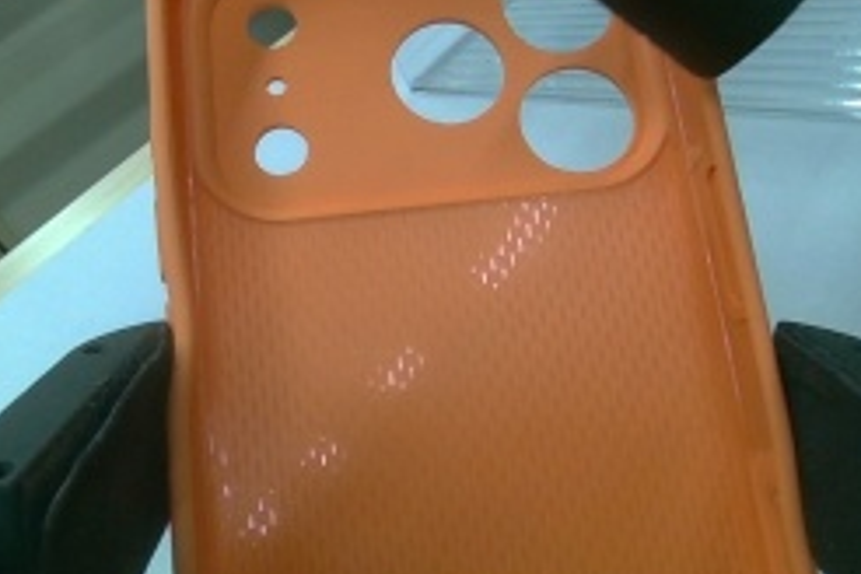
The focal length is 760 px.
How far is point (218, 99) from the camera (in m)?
0.099
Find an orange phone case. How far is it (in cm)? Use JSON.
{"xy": [491, 547], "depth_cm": 8.8}
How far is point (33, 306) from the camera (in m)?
0.372
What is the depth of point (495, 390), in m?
0.092
